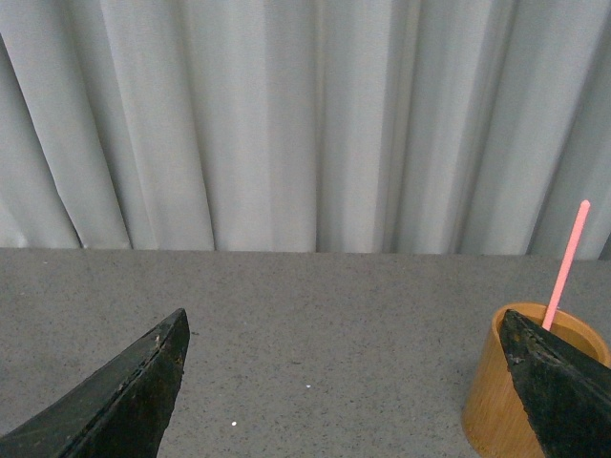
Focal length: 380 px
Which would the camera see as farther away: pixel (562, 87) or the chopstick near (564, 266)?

pixel (562, 87)

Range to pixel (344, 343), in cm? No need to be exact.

46 centimetres

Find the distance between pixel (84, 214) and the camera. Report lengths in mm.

595 millimetres

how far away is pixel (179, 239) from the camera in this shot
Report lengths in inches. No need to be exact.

25 inches

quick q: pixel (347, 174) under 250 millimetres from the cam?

no

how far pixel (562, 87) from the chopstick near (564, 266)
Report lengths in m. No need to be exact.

0.31 metres

